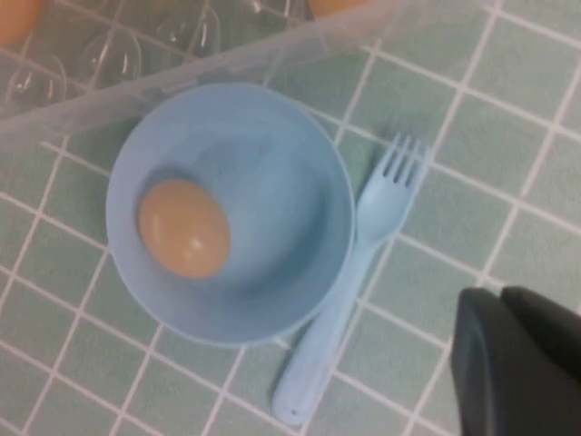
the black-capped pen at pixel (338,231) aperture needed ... can't see any black-capped pen
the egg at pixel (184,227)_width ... 42 mm
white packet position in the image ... no white packet in view
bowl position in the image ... (282,163)
